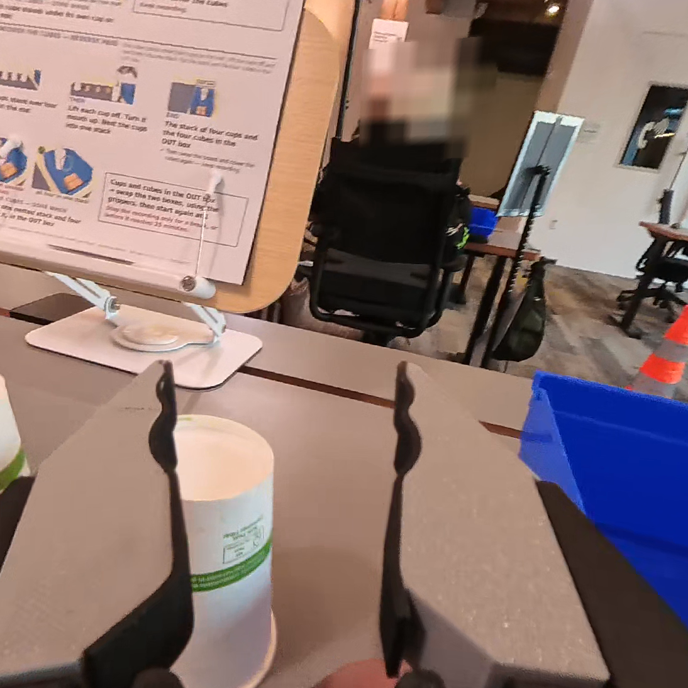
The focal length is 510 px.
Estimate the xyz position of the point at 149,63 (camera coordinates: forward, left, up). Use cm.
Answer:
(43.2, 16.3, 22.1)

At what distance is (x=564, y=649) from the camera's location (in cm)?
6.3

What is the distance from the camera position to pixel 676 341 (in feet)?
5.542

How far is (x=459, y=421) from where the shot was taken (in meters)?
0.109

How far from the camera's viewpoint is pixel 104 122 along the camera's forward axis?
1.418 ft

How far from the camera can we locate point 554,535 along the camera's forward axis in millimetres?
81

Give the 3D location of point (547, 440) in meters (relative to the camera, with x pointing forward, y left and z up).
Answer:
(0.301, -0.114, -0.060)

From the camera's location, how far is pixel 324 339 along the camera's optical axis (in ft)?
2.190

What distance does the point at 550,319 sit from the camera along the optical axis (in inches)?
168.06

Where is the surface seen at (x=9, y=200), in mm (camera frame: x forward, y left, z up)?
(435, 297, 121)

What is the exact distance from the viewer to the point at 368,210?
1.945m

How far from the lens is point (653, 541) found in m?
0.380
